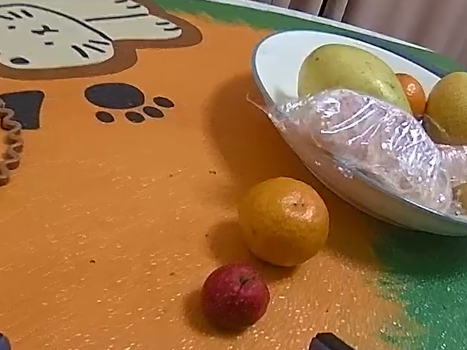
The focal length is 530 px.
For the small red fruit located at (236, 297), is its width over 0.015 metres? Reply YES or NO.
YES

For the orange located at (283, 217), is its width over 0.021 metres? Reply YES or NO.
YES

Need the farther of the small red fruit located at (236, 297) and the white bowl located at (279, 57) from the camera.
the white bowl

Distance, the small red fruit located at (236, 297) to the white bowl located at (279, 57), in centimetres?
19.5 centimetres

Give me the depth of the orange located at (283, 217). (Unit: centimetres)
21.4 centimetres

